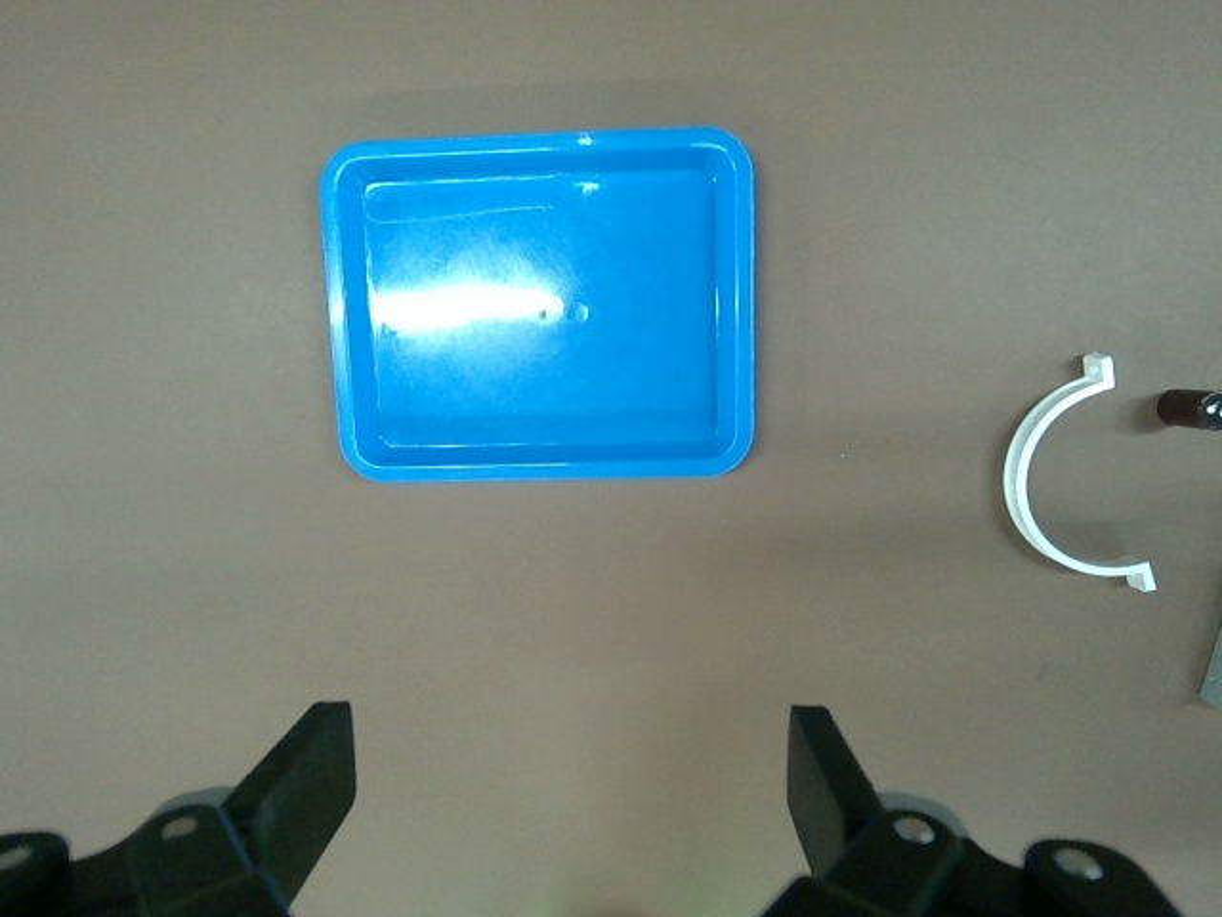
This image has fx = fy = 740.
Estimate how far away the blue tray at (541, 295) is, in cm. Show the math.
Real size ≈ 33.1 cm
Opposite edges: (332, 311), (753, 300)
Size in the image = √((753 - 332)² + (311 - 300)²) = 421 px
Depth = focal length × real size / size in the image = 740 × 33.1 / 421 = 58.2 cm
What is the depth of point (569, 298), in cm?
60.0
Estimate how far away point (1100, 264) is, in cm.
58.1
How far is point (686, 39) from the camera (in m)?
0.569
